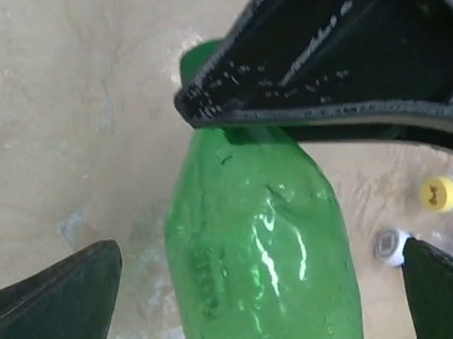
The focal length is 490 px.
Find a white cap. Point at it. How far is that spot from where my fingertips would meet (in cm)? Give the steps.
Where the fingertips would meet: at (259, 252), depth ≈ 14.9 cm
White cap: at (388, 248), depth ≈ 39.3 cm
Ahead = object depth - fingertip depth = 39.3 - 14.9 = 24.4 cm
Right of the fingertips ≈ 10.1 cm
Down from the fingertips ≈ 2.6 cm
Distance = sqrt(ahead^2 + right^2 + down^2) = sqrt(24.4^2 + 10.1^2 + 2.6^2) = 26.5 cm
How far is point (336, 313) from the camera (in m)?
0.15
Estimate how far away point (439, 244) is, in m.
0.45
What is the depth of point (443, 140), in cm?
17.1
